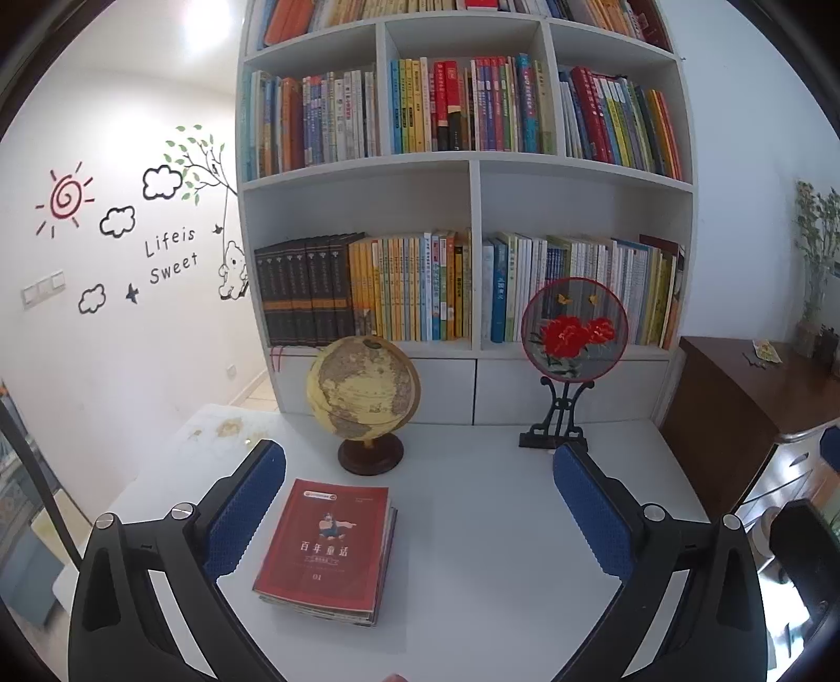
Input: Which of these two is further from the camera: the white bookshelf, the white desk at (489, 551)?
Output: The white bookshelf is further.
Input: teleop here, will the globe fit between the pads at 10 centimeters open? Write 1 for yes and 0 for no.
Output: 0
